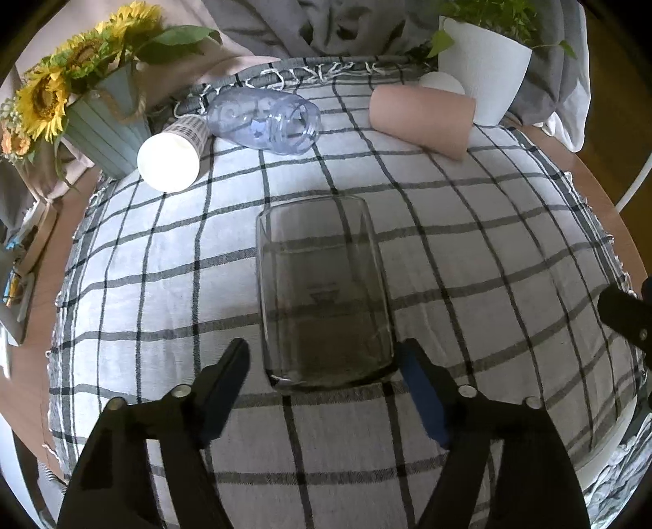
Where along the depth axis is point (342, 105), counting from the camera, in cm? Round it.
28

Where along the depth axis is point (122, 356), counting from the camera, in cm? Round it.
15

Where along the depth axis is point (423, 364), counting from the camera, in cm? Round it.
9

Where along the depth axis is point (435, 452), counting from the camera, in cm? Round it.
11

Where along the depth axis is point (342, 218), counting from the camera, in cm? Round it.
19

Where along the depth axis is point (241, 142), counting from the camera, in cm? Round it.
23

